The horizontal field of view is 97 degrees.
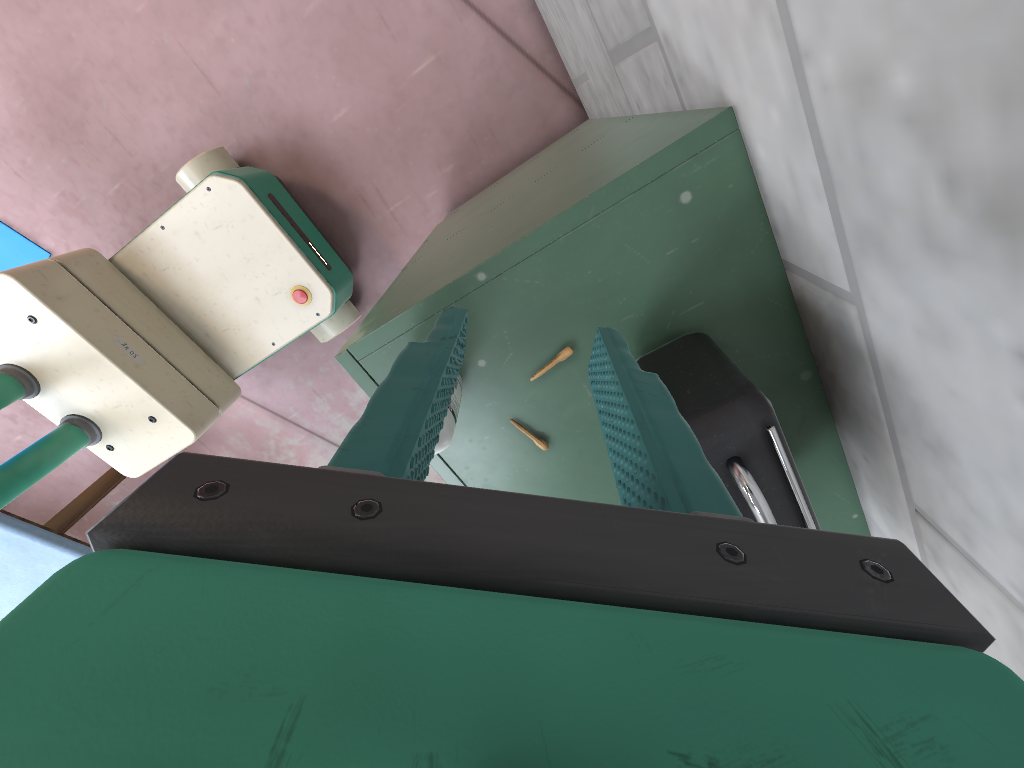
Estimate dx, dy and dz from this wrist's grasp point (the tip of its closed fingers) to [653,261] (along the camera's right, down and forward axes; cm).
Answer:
(12.2, -9.3, 21.0)

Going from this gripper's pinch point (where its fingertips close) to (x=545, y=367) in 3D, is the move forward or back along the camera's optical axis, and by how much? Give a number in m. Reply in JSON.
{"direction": "forward", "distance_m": 0.258}

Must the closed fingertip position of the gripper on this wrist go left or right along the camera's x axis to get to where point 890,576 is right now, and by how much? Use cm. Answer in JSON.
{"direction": "right", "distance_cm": 5.3}

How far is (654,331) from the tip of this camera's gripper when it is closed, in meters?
0.280

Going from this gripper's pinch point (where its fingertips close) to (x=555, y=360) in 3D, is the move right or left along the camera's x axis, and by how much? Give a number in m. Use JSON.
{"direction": "right", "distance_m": 0.036}

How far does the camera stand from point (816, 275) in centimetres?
37.2

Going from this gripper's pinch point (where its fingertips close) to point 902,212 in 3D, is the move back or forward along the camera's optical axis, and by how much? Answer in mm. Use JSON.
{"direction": "forward", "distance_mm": 33}

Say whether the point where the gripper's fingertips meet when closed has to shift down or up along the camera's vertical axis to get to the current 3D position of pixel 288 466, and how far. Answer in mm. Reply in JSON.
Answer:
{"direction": "down", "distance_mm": 33}

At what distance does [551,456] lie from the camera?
52.9 cm

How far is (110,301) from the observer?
955 millimetres

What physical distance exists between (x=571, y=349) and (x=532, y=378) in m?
0.052

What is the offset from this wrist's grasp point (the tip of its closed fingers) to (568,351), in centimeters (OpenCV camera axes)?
(4.8, -1.3, 24.5)

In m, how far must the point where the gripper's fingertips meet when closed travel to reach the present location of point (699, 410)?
0.188

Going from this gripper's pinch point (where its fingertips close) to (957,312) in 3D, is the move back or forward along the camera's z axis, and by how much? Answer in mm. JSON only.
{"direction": "forward", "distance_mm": 32}

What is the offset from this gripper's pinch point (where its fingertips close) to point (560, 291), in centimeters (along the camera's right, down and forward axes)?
(3.8, -6.9, 22.4)

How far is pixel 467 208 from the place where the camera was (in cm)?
96.6

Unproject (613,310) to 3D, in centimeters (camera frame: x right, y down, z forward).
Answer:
(9.8, -7.1, 44.1)

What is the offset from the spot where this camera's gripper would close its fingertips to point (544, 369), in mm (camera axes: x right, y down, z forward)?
(25, 4, 259)
